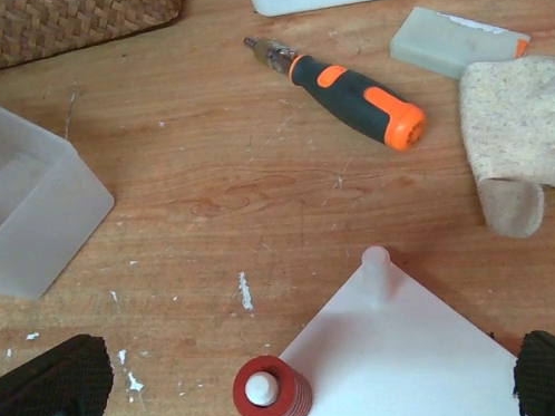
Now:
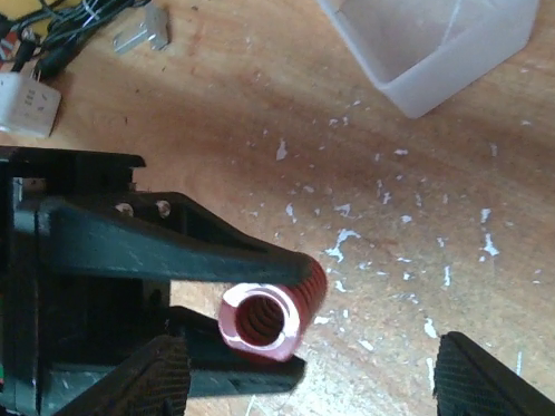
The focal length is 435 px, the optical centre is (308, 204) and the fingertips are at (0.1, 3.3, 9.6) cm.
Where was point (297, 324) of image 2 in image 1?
out of view
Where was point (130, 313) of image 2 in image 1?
out of view
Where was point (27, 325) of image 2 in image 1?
out of view
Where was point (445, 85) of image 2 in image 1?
[43, 258]
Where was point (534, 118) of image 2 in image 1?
[137, 256]
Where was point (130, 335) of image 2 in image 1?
out of view
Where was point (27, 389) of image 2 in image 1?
out of view
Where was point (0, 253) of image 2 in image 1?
out of view
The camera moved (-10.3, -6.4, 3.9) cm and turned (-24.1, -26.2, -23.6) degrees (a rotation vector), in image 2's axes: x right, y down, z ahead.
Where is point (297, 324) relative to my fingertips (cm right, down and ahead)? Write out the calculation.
Same point in image 1: out of view, so can't triangulate
Depth: about 13.5 cm
Right of the camera = (x - centre x) * depth / focal length = (297 - 308) * 13.5 / 435 = -0.3 cm
Down from the camera = (y - centre y) * depth / focal length = (324 - 204) * 13.5 / 435 = 3.7 cm
From the fingertips = (right, down, depth) - fingertips = (-0.3, 3.7, 13.5) - (0.1, 3.3, 9.6) = (-0.4, 0.4, 3.9) cm
Between the fingers? no
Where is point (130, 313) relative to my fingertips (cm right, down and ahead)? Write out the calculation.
Same point in image 1: out of view, so can't triangulate
Depth: about 17.6 cm
Right of the camera = (x - centre x) * depth / focal length = (130 - 308) * 17.6 / 435 = -7.2 cm
Down from the camera = (y - centre y) * depth / focal length = (313 - 204) * 17.6 / 435 = 4.4 cm
From the fingertips = (right, down, depth) - fingertips = (-7.2, 4.4, 17.6) - (0.1, 3.3, 9.6) = (-7.3, 1.1, 8.0) cm
Between the fingers? no
